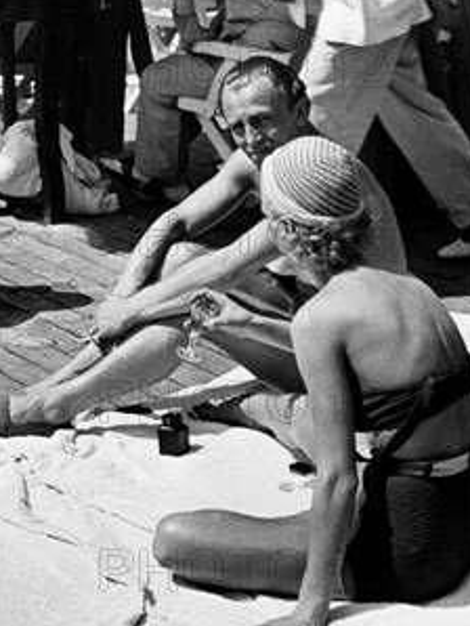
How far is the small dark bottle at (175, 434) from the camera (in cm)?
439.5
